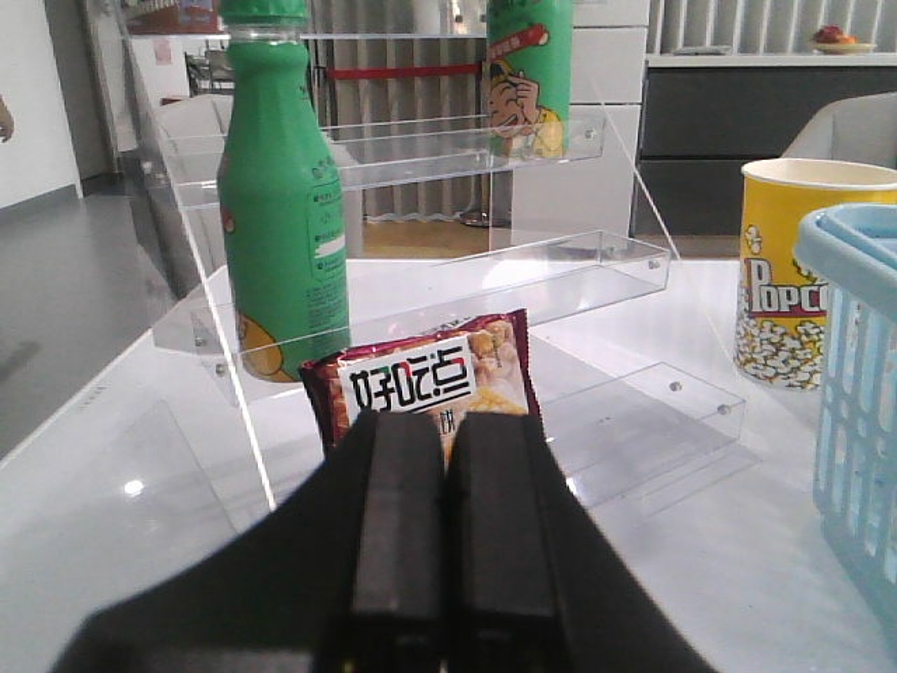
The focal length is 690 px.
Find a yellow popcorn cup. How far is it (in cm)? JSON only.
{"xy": [782, 300], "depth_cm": 55.7}
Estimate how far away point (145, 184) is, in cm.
45.3
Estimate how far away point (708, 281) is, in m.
0.847
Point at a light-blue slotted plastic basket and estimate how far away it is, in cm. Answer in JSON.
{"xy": [845, 241], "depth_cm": 33.7}
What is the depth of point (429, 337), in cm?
38.2
